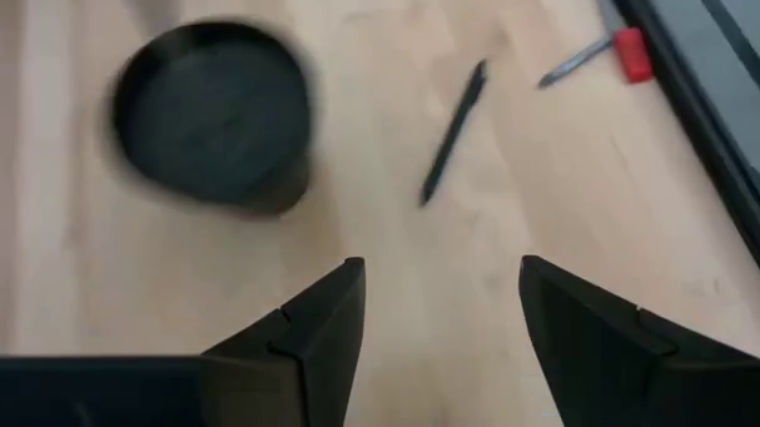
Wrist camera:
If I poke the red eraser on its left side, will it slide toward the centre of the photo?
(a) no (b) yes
a
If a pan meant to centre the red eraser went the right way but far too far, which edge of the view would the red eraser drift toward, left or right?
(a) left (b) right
a
